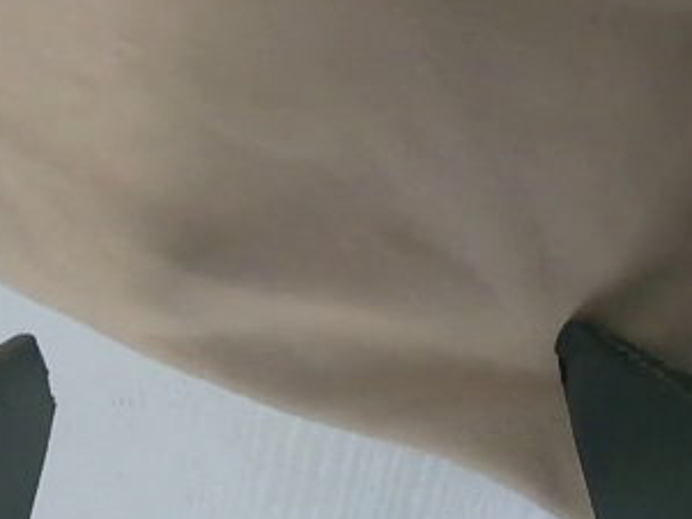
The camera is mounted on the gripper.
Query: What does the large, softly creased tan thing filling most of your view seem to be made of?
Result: Fabric
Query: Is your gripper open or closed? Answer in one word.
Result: Open
Query: What depth would a depth sensor at the camera report for the spot at (421, 14)? Measure in inches.
Result: 5.9 inches.
Query: Can you tell if the cloth at (336, 3) is more than 10 inches away from the camera? Answer yes or no.
Result: No.
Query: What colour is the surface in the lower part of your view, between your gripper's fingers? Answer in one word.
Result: White
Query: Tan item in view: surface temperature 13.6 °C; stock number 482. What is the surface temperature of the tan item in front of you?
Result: 13.6 °C
Query: Looking at this photo, what's the depth of the spot at (185, 375)? Measure in inches.
Result: 9.0 inches.
